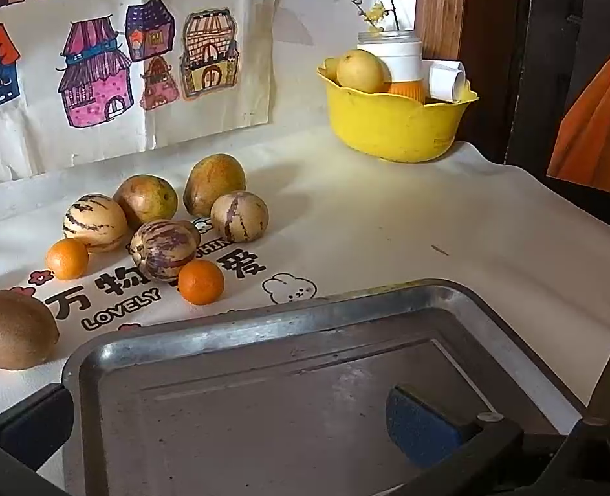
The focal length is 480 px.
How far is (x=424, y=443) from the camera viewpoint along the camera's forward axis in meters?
0.106

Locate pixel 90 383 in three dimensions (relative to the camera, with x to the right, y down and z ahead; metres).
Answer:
(-0.132, 0.084, 0.271)

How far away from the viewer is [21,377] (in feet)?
0.884

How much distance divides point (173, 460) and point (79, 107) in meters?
0.363

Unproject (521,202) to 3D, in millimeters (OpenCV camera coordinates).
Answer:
(270, -57, 558)

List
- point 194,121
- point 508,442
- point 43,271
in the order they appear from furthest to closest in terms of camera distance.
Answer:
1. point 194,121
2. point 43,271
3. point 508,442

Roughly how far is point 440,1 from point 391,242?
39.9cm

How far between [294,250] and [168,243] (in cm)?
12.2

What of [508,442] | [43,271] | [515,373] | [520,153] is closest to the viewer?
[508,442]

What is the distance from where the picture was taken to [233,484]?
9.21 inches

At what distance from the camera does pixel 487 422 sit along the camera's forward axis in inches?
3.52

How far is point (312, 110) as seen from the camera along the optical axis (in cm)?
68.3

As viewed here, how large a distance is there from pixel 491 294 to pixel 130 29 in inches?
16.75

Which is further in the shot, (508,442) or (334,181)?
(334,181)

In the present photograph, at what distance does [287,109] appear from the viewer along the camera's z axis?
652 mm

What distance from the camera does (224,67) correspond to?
0.542m

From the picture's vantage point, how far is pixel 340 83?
21.55 inches

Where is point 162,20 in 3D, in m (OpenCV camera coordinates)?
(-0.143, -0.245, 0.460)

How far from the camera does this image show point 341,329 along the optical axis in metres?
0.346

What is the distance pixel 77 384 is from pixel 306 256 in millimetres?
227

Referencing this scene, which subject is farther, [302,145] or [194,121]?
[302,145]

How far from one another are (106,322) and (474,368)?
266mm

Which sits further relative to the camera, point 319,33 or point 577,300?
point 319,33
